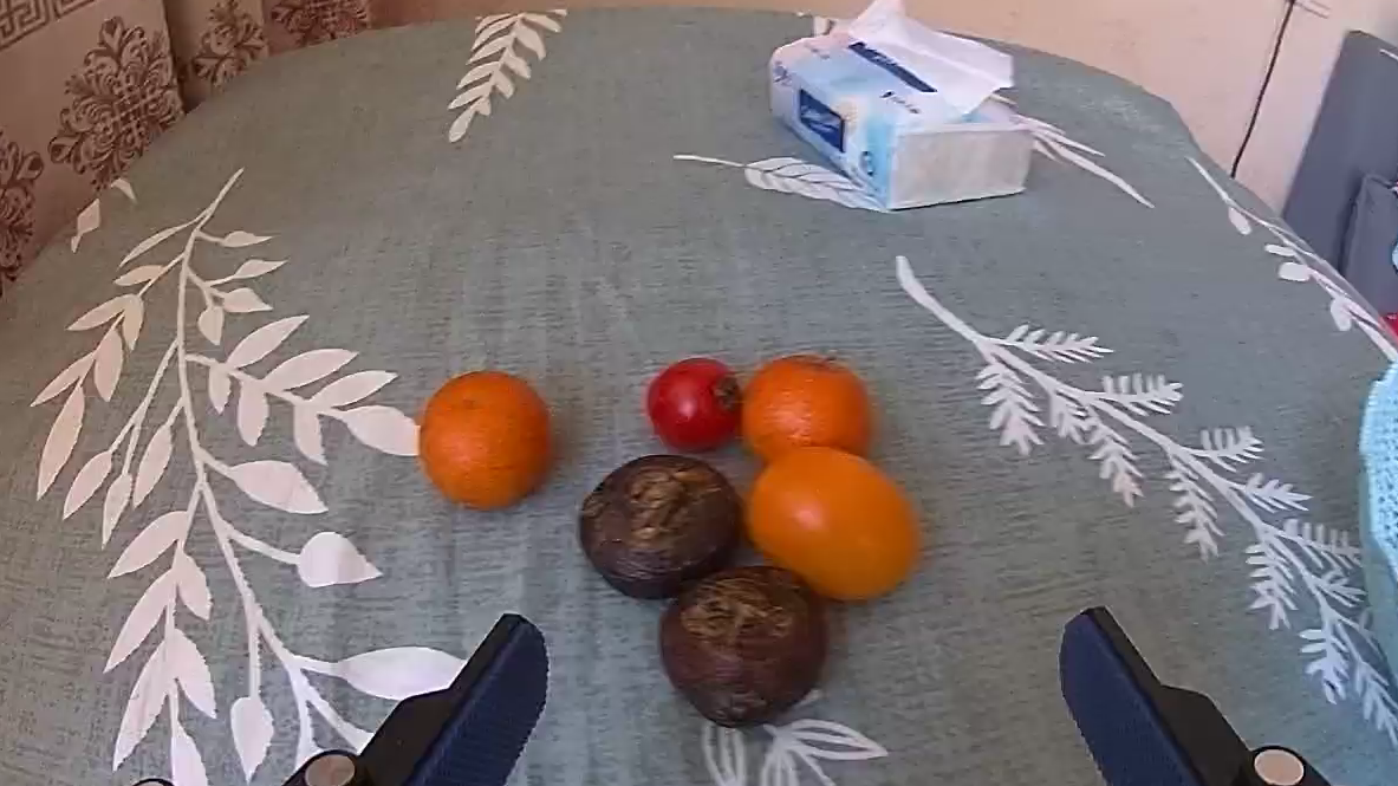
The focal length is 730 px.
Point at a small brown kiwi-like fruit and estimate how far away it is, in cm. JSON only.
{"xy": [741, 641], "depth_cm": 15.5}
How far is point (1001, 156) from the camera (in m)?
0.338
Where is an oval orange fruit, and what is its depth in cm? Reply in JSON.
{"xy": [826, 518], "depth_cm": 17.3}
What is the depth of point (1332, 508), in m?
0.232
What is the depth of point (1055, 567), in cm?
20.3
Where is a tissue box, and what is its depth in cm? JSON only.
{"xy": [853, 102], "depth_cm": 32.4}
